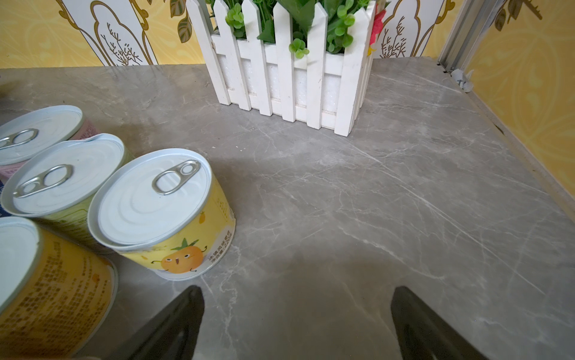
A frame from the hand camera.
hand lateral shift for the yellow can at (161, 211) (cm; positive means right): -9
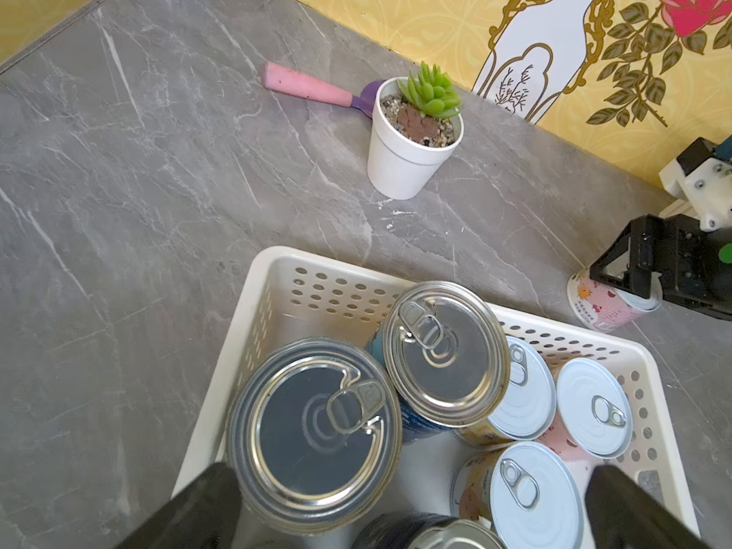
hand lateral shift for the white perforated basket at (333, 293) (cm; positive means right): -6
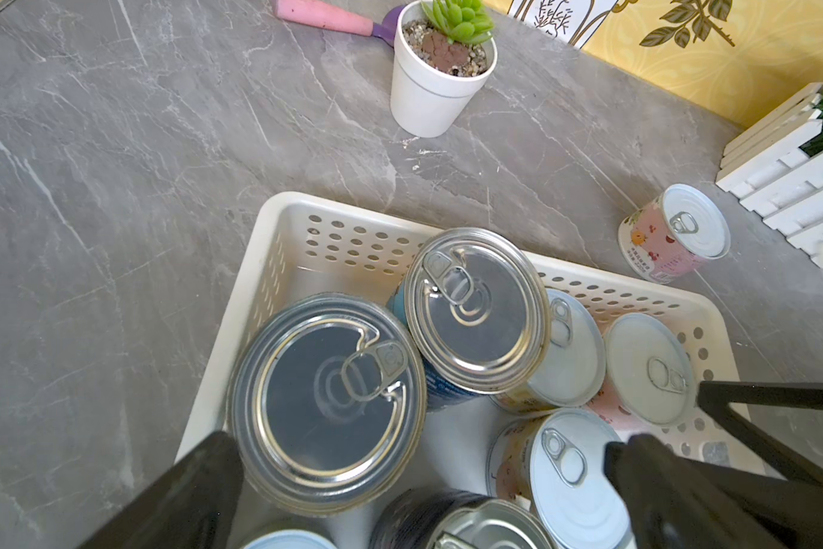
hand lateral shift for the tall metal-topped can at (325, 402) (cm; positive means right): -4
